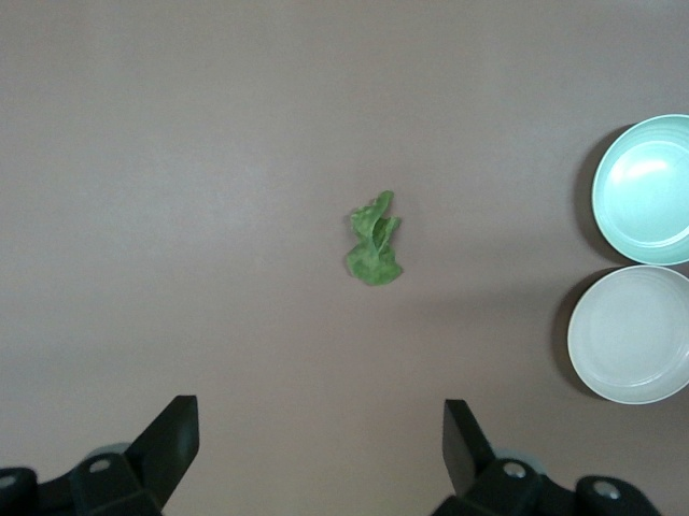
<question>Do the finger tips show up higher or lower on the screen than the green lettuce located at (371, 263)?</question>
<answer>Lower.</answer>
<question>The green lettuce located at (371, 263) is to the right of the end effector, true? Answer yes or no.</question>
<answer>Yes.</answer>
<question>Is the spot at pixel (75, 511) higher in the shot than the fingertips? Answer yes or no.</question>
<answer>No.</answer>
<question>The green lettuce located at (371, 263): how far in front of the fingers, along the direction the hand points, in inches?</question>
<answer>Approximately 15.4 inches.</answer>
